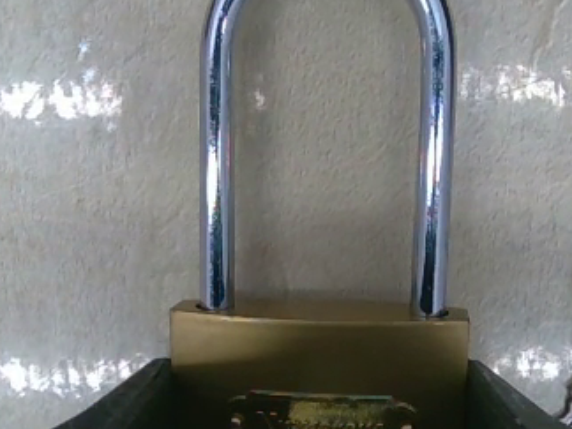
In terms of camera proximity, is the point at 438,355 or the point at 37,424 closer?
the point at 438,355

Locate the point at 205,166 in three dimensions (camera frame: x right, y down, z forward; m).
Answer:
(-0.015, -0.009, 0.132)

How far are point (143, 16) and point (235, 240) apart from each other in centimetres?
4.7

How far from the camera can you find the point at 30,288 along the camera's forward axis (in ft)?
0.491

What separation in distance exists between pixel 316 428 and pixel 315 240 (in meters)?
0.038

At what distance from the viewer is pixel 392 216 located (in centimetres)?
14.2

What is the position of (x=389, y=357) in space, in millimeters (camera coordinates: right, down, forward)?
(19, 27, 127)

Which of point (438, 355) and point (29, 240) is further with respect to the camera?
point (29, 240)

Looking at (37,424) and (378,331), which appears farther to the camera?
(37,424)

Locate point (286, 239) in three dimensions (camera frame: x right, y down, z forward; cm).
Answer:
(0.0, 0.5, 14.4)

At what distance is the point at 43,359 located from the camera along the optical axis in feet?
0.499

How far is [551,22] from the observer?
135 mm

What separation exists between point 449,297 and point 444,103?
4.1 centimetres

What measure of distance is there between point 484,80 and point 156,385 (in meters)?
0.085

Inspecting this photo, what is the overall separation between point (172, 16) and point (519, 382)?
0.104 metres

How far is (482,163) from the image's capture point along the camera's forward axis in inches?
5.47

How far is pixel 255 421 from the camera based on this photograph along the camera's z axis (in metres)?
0.130

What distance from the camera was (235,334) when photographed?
5.15 inches

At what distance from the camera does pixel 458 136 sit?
138 millimetres

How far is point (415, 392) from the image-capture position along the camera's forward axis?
0.127 m

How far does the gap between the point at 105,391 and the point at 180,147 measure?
0.056 meters
